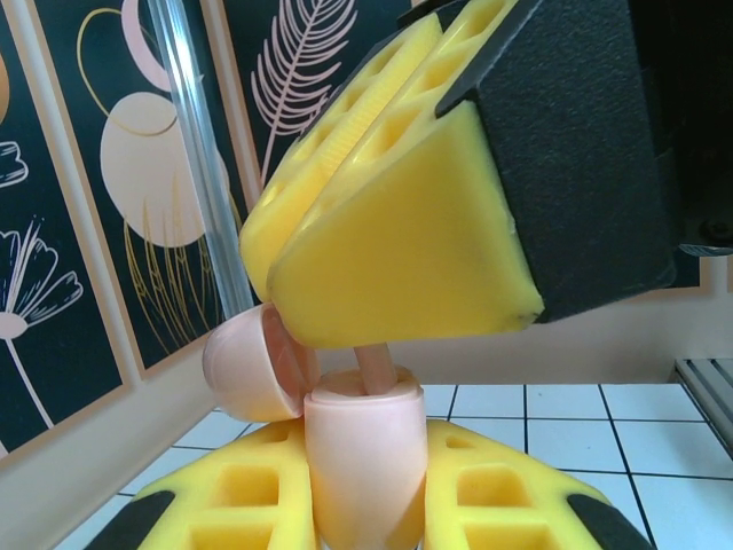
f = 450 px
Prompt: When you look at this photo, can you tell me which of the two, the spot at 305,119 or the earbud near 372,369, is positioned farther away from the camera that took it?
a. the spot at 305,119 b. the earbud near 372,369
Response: a

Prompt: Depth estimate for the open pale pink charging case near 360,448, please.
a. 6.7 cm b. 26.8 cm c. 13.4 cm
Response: a

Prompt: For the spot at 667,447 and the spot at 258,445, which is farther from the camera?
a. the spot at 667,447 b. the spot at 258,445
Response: a

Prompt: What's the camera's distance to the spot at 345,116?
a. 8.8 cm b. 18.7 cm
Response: a

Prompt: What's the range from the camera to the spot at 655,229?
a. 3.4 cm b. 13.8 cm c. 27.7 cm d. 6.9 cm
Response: d

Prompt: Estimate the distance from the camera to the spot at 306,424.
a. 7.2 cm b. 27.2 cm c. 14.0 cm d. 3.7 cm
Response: a

